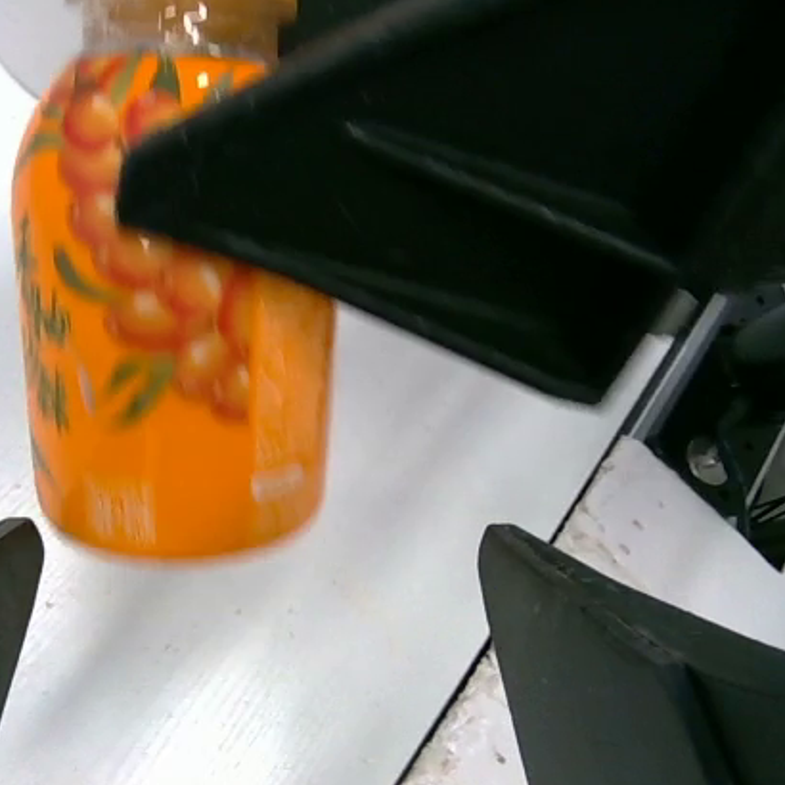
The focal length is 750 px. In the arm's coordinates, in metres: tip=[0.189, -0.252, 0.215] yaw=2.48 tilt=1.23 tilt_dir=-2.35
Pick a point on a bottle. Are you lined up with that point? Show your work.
Bottle: at (177, 358)
Going straight down, the gripper lands at: (259, 537)
Offset right in the picture ~ -0.022 m
Offset up in the picture ~ 0.025 m
Picture right, in the arm's axes = (cos(yaw), sin(yaw)) = (cos(2.48), sin(2.48)) = (-0.789, 0.614)
Picture up, in the arm's axes = (-sin(yaw), cos(yaw)) = (-0.614, -0.789)
Move = offset right * picture right + offset up * picture up = -0.022 * (-0.789, 0.614) + 0.025 * (-0.614, -0.789) = (0.002, -0.033) m
Goal = tip + move = (0.189, -0.252) + (0.002, -0.033) = (0.191, -0.285) m
Length of the move = sqrt(0.002**2 + (-0.033)**2) = 0.033 m
Lined up (within 0.02 m)? 0.033 >= 0.02, so no
